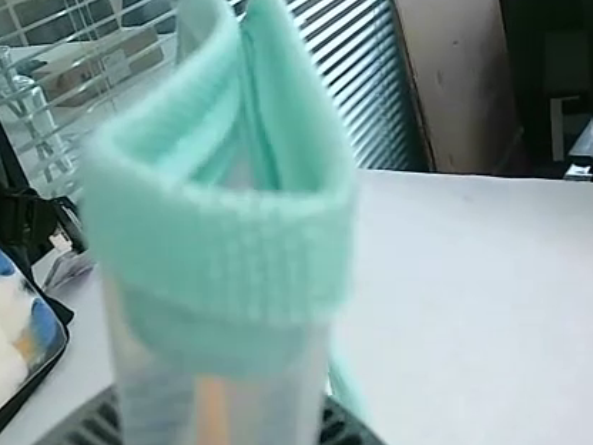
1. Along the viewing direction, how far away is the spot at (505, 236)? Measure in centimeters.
Around 45.2 centimetres.
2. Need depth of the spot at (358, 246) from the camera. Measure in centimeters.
About 47.6 centimetres from the camera.
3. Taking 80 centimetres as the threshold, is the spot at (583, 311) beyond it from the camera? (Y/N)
N
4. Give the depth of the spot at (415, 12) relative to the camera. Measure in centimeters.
108.1 centimetres or so.
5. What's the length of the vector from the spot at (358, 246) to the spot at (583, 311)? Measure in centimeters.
Just about 15.5 centimetres.
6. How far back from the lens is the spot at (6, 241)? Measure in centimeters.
Close to 41.2 centimetres.
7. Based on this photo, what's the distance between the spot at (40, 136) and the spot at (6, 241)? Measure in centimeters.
About 27.8 centimetres.
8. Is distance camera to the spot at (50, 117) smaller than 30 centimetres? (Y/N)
N
